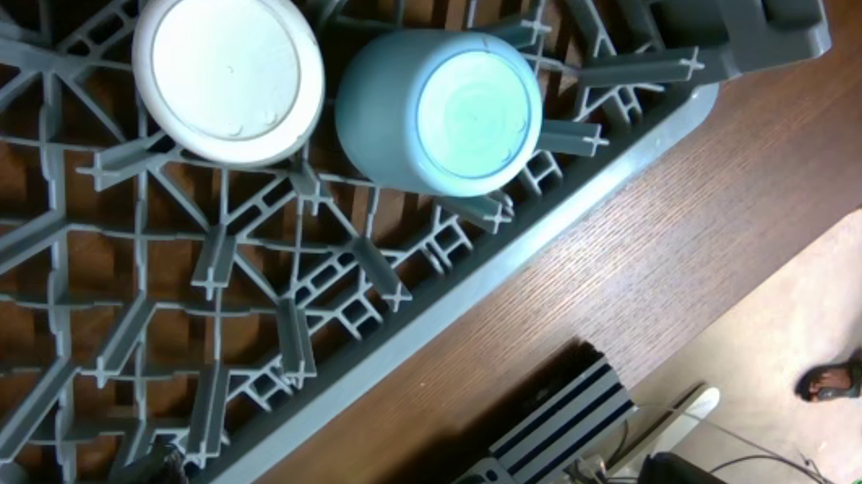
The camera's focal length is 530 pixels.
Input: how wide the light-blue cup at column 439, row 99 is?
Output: 0.057 metres
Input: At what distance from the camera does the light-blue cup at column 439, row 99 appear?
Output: Around 0.184 metres.
